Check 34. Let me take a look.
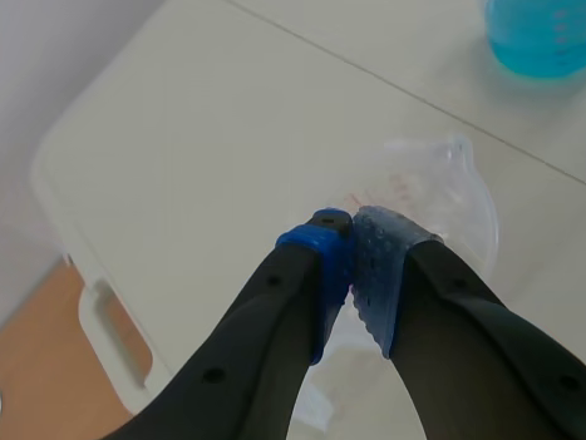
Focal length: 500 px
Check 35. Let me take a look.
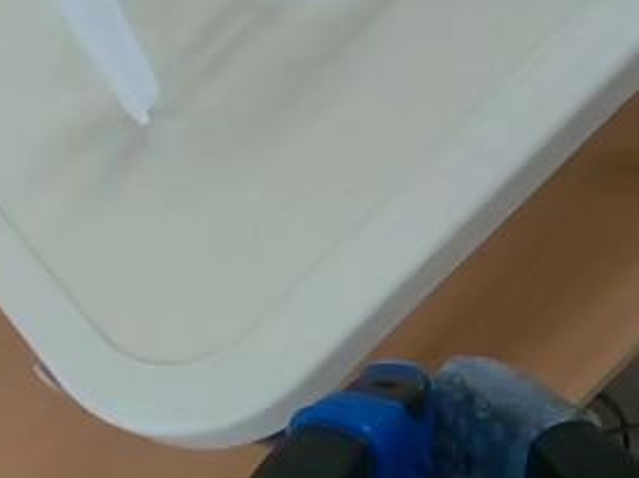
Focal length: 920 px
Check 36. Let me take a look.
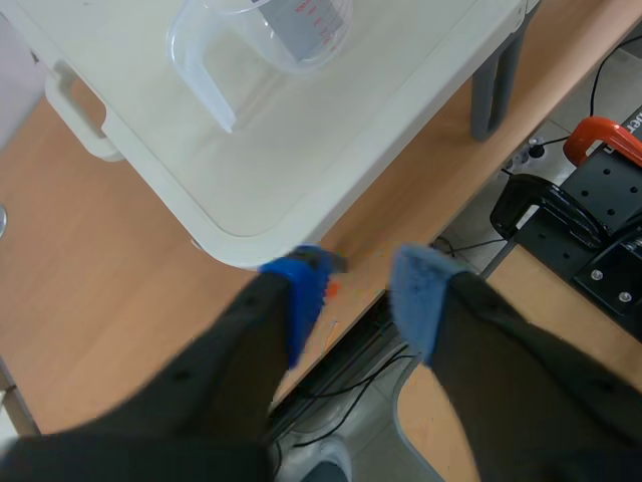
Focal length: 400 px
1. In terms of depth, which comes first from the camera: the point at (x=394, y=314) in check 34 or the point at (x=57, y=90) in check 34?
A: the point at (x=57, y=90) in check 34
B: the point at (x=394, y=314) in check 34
B
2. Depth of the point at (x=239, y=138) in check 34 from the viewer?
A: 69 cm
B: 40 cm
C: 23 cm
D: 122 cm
B
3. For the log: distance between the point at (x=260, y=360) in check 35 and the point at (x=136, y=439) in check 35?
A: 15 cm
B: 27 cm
B
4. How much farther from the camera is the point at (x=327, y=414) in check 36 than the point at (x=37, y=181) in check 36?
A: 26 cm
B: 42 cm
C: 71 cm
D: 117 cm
B
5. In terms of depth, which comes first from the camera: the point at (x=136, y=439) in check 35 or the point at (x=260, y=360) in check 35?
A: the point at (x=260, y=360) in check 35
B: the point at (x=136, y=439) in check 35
A
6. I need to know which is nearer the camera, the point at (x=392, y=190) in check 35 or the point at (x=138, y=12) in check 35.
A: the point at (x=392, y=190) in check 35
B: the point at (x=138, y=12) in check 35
A
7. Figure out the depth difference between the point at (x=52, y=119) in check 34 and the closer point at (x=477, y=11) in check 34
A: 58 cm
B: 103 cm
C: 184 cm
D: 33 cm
D
